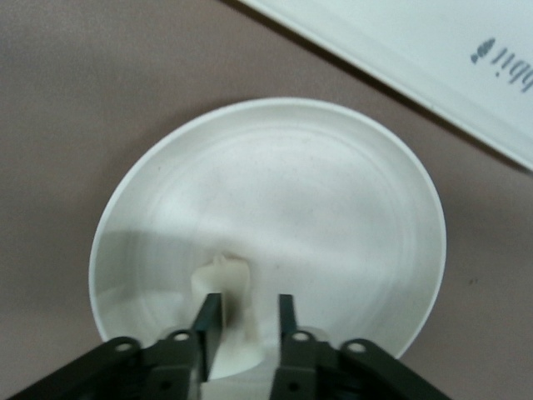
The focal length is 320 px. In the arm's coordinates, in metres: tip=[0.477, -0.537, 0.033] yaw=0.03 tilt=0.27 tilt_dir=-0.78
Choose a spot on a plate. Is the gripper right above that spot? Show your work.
Plate: pixel (334, 209)
Going straight down, the gripper lands at: (247, 319)
Offset right in the image ≈ 0.055 m
Offset up in the image ≈ 0.050 m
Image right, in the arm's axes = (cos(yaw), sin(yaw)) = (cos(0.03), sin(0.03)) = (1.000, 0.030)
Image up, in the arm's axes = (-sin(yaw), cos(yaw)) = (-0.030, 1.000)
Move = offset right · image right + offset up · image up = 0.055 · (1.000, 0.030) + 0.050 · (-0.030, 1.000) = (0.053, 0.052) m
Target = tip + move = (0.477, -0.537) + (0.053, 0.052) = (0.530, -0.485) m
Distance to move = √(0.053² + 0.052²) = 0.074 m
Lined up (within 0.02 m)? 0.074 ≥ 0.02, so no
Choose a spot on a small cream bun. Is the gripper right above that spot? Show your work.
Small cream bun: pixel (226, 283)
Going straight down, the gripper lands at: (247, 319)
Offset right in the image ≈ -0.010 m
Offset up in the image ≈ 0.016 m
Image right, in the arm's axes = (cos(yaw), sin(yaw)) = (cos(0.03), sin(0.03)) = (1.000, 0.030)
Image up, in the arm's axes = (-sin(yaw), cos(yaw)) = (-0.030, 1.000)
Move = offset right · image right + offset up · image up = -0.010 · (1.000, 0.030) + 0.016 · (-0.030, 1.000) = (-0.010, 0.016) m
Target = tip + move = (0.477, -0.537) + (-0.010, 0.016) = (0.467, -0.521) m
Distance to move = √((-0.010)² + 0.016²) = 0.019 m
Lined up (within 0.02 m)? 0.019 < 0.02, so yes
